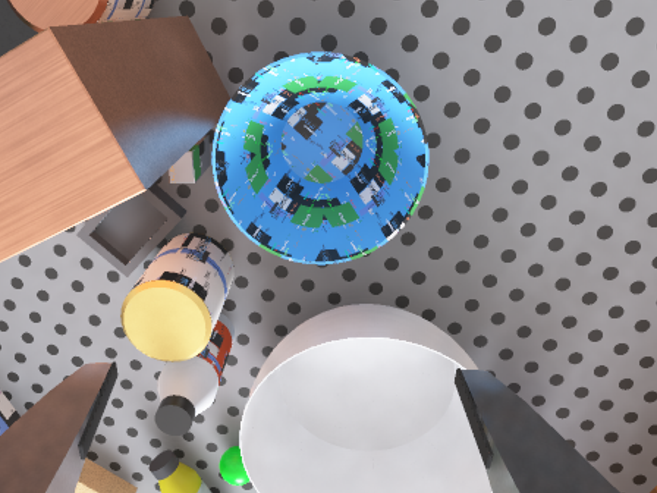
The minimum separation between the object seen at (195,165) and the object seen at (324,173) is 2.5 centimetres.
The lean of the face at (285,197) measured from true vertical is 31 degrees.
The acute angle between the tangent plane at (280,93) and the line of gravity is 30 degrees.
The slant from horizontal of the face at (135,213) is 0 degrees.
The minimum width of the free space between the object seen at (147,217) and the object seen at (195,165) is 3.5 centimetres.
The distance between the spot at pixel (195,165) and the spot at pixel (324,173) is 11.4 centimetres.
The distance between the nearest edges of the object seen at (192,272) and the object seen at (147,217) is 0.5 centimetres.
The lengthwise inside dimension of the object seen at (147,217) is 6.6 centimetres.
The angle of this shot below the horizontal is 68 degrees.
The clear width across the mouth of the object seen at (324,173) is 15.3 centimetres.
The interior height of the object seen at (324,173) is 7.5 centimetres.
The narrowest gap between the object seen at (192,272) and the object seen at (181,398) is 0.8 centimetres.
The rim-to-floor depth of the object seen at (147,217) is 1.2 centimetres.
